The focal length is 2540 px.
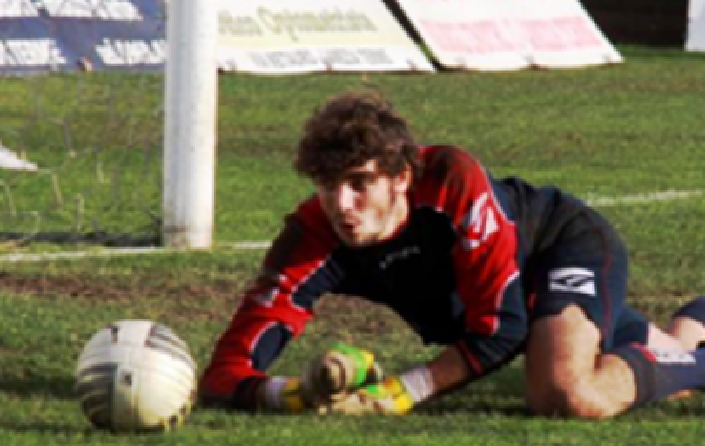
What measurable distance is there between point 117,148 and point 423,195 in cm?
692

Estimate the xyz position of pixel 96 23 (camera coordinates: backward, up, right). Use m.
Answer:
(-18.30, 1.43, -1.84)

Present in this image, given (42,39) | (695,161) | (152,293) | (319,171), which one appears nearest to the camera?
(319,171)

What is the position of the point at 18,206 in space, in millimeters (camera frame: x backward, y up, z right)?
(-11662, 76, -1532)

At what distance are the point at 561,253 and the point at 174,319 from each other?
6.27 ft

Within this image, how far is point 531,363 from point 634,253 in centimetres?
366

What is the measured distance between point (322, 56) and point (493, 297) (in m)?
13.7

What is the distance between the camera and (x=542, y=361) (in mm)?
6771

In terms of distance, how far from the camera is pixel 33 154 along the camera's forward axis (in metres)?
13.8

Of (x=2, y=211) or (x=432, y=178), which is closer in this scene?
(x=432, y=178)

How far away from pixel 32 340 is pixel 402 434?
178 cm

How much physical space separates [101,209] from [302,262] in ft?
16.1

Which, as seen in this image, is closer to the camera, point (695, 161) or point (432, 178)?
point (432, 178)

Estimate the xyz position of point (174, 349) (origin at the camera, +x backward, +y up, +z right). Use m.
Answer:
(-6.63, -0.33, -0.46)

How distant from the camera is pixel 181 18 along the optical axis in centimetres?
1004

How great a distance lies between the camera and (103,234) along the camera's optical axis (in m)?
10.8

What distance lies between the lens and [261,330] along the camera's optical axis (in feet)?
22.7

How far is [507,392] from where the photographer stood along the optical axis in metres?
7.34

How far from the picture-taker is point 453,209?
6.71 m

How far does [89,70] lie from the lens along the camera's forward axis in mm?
18090

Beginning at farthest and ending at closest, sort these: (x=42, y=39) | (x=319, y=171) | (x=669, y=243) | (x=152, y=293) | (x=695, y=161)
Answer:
(x=42, y=39)
(x=695, y=161)
(x=669, y=243)
(x=152, y=293)
(x=319, y=171)

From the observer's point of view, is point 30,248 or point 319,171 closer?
point 319,171

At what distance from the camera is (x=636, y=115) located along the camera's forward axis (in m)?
17.6
